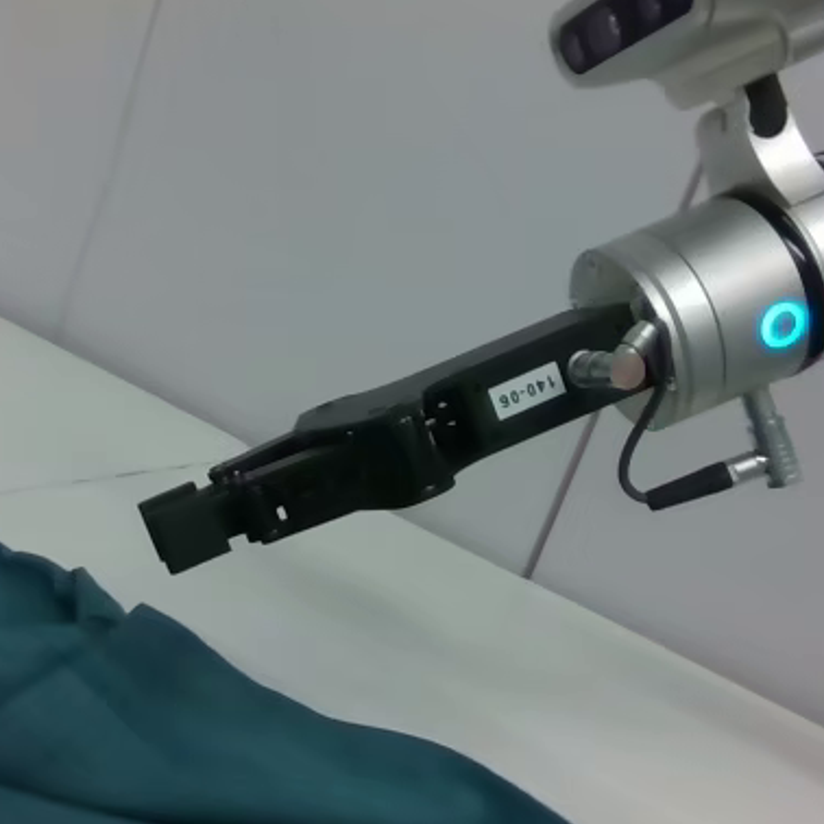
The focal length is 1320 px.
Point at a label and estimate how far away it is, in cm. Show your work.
Position in the image: (543, 384)
Edges: (493, 406), (561, 377)
Size in the image = sqrt((561 - 493)^2 + (406 - 377)^2) = 74 px
Actual size: about 2.3 cm
Distance = focal length * actual size / size in the image = 1320 * 2.3 / 74 = 41.0 cm
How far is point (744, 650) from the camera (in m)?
0.76
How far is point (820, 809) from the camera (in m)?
0.61
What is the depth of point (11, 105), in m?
0.96
